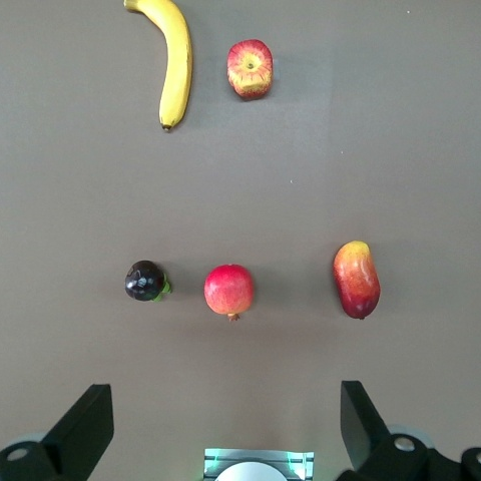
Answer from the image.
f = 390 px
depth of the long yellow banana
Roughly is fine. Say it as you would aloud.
fifty-four centimetres
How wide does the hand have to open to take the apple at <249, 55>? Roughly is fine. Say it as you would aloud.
six centimetres
